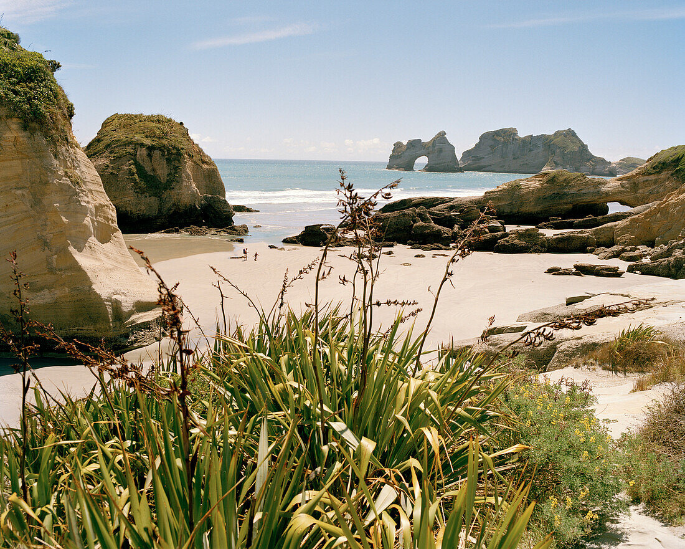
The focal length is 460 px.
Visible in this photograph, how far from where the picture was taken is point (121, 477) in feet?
6.57

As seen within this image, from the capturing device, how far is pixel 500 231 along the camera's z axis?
20.8m

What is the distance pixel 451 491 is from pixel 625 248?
17065mm

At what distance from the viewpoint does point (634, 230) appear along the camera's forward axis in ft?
55.8

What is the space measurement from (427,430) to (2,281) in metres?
7.42

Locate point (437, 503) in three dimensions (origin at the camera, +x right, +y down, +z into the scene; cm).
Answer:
(31, 75, 151)

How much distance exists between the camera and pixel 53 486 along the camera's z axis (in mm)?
2248

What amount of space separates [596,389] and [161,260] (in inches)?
594

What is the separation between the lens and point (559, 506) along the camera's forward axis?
239cm

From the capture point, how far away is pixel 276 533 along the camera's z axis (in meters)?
1.75

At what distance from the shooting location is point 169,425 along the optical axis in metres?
2.35

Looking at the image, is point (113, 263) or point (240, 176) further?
point (240, 176)

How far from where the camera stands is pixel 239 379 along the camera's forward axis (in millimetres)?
2703

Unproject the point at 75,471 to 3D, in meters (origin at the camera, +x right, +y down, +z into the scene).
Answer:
(-1.12, 0.82, 1.91)

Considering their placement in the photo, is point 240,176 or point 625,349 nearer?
point 625,349

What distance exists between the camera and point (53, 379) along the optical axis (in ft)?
20.2

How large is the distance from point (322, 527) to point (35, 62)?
860 centimetres

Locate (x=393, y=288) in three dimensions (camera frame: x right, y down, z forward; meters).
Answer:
(1.42, 0.38, 12.63)

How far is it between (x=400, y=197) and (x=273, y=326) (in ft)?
160

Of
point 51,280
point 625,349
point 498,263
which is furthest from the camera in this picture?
point 498,263

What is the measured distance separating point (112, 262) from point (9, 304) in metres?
1.70

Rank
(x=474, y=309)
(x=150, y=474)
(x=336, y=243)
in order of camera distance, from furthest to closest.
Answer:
(x=474, y=309), (x=336, y=243), (x=150, y=474)

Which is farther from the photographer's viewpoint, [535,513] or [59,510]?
[535,513]
